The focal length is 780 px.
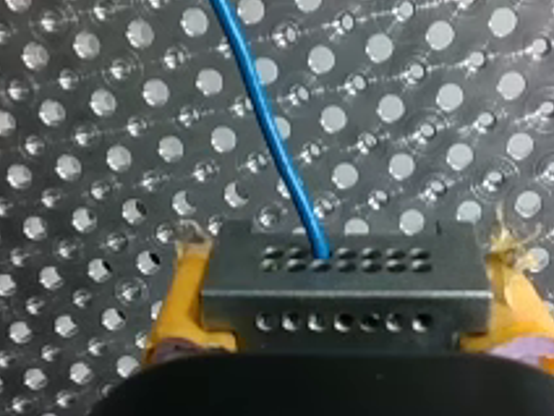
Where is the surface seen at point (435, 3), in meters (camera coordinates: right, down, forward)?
(0.052, -0.067, 0.257)

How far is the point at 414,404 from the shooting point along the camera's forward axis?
0.08 metres

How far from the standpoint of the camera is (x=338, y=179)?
0.916 feet

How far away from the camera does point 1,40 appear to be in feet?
0.97

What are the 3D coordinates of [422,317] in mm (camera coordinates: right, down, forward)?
(23, 17, 121)

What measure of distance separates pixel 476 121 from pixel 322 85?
0.178 ft

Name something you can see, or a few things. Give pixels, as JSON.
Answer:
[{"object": "connector", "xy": [348, 294]}, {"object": "blue cable", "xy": [249, 74]}]

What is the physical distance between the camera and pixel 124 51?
0.932 ft

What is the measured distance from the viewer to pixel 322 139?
0.907 ft

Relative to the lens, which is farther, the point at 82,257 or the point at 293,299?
the point at 82,257

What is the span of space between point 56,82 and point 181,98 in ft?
0.15

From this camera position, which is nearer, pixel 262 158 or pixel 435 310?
pixel 435 310

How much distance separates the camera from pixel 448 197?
273 mm

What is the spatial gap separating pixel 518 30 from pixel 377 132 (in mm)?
57

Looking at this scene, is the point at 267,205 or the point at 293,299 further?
the point at 267,205

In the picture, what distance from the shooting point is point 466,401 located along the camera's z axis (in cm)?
8.4

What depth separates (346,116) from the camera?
273 mm

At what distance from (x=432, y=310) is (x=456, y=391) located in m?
0.04
